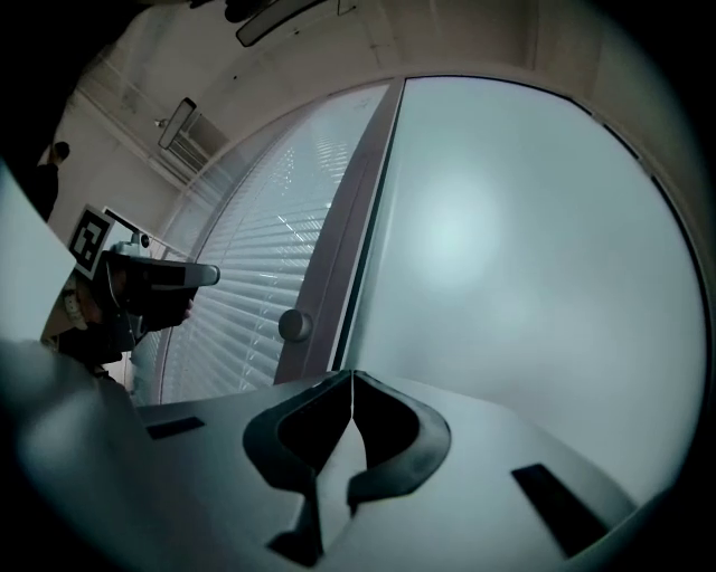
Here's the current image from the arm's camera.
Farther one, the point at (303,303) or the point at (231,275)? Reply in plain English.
Probably the point at (231,275).
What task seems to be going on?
A gripper seems to be approaching a door or cabinet panel, perhaps to open or close it.
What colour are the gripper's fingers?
The gripper's fingers are black.
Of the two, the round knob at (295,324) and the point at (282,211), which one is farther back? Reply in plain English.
The point at (282,211) is the farther one.
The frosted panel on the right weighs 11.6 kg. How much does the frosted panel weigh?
11.6 kg
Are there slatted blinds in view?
Yes, there are slatted blinds behind the glass.
